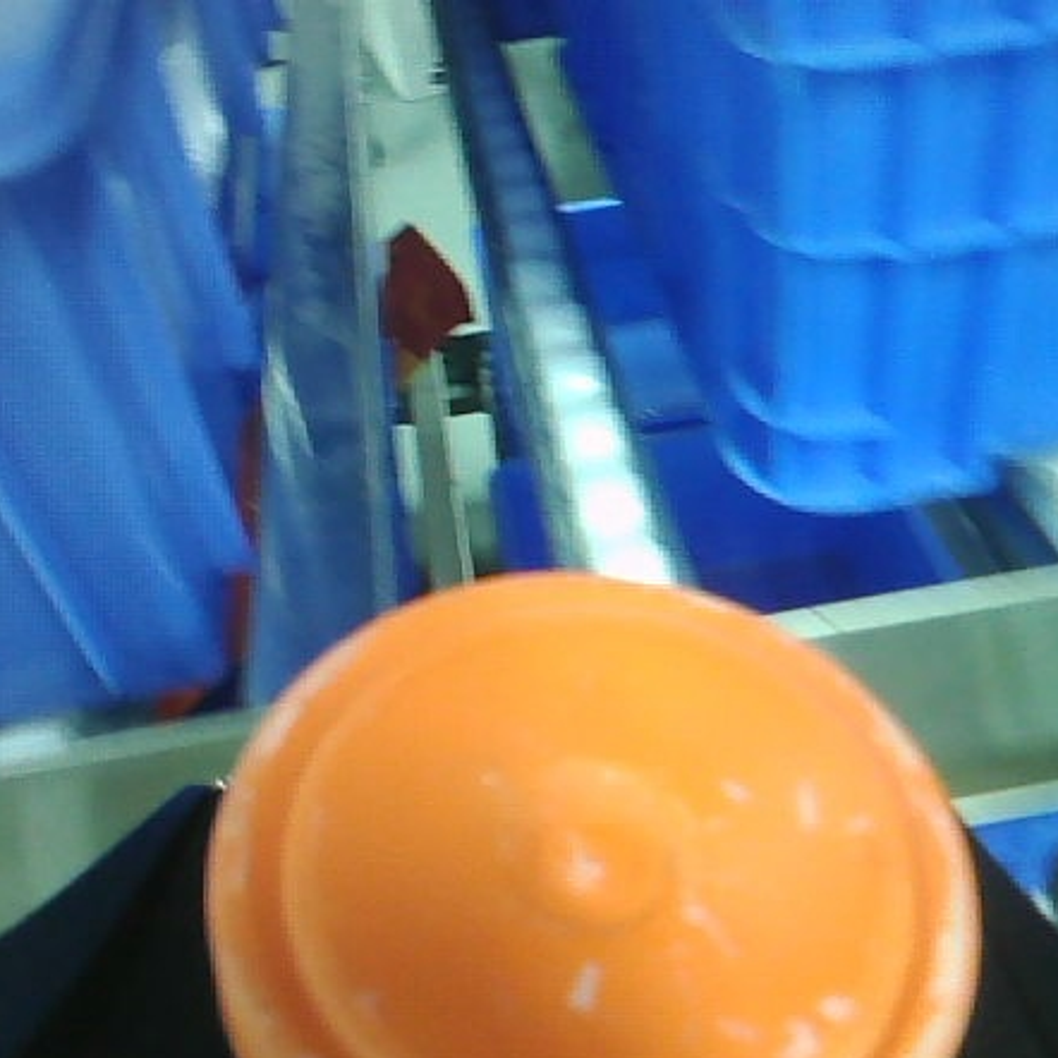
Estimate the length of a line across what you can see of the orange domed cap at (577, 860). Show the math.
Actual size ≈ 5.2 cm
Edges: (209, 860), (968, 860)
Size in pixels = 968 - 209 = 759 px
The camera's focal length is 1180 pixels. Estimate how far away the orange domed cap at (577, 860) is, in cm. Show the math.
Depth = focal length · actual size / size in pixels = 1180 · 5.2 / 759 = 8.1 cm
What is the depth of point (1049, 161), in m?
0.280
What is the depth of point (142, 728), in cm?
29.4
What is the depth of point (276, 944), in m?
0.076
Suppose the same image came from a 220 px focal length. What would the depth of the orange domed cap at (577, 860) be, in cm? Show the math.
Depth = focal length · actual size / size in pixels = 220 · 5.2 / 759 = 1.5 cm
